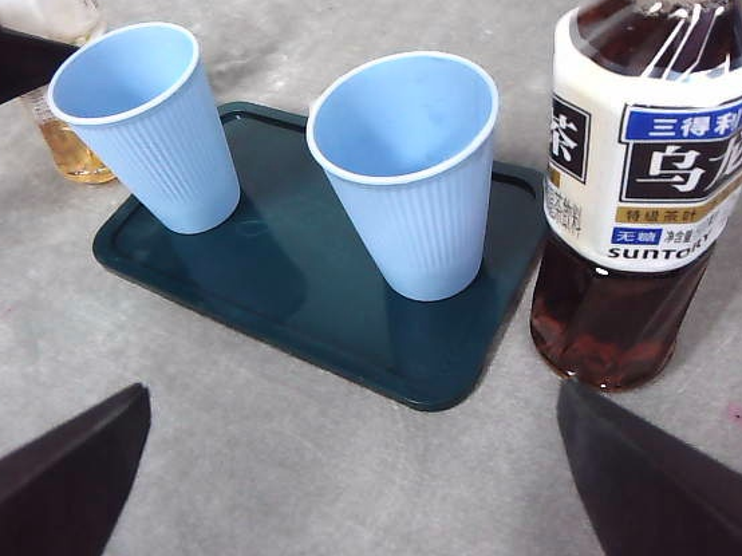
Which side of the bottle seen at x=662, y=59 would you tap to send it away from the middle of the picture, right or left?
left

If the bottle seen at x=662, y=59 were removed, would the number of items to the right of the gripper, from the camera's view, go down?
yes

